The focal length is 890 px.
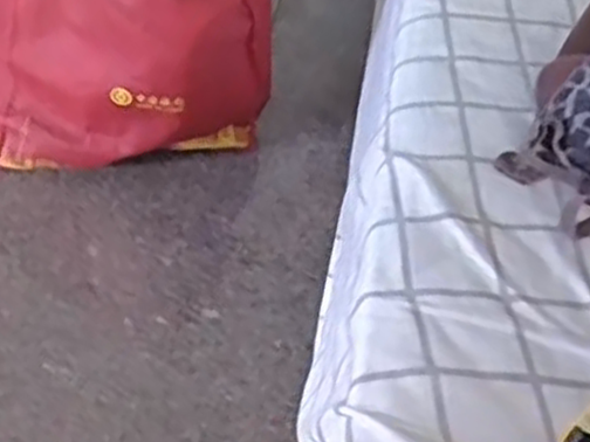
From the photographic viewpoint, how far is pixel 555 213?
0.669 m

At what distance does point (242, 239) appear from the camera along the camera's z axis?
1.185 meters

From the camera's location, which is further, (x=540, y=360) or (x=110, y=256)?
(x=110, y=256)

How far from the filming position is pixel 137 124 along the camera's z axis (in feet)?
3.856

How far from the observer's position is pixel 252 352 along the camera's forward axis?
1038 millimetres

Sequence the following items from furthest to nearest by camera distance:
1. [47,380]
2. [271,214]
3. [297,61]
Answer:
[297,61] > [271,214] > [47,380]

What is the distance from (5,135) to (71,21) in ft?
0.710

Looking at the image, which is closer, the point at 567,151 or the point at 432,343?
the point at 432,343

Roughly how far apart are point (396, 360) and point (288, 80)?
0.932 metres

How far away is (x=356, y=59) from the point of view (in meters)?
1.435

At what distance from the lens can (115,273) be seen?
3.616ft

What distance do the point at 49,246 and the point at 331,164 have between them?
16.88 inches

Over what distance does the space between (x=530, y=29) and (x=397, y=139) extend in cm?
23.0

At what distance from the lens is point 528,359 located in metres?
0.579

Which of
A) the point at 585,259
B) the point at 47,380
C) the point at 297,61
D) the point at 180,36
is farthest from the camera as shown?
the point at 297,61

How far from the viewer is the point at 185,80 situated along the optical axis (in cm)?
118.1

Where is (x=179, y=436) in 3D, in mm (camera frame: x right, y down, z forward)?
(-122, 228, 945)

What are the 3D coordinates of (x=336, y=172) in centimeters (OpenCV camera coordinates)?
(5.9, -7.0, 127.8)

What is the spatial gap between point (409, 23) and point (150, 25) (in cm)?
33.2

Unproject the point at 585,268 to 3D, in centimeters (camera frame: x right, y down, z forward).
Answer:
(20.6, 3.3, 64.3)

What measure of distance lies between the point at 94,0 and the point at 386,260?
22.91 inches

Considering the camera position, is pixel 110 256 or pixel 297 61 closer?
pixel 110 256

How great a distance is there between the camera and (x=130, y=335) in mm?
1039
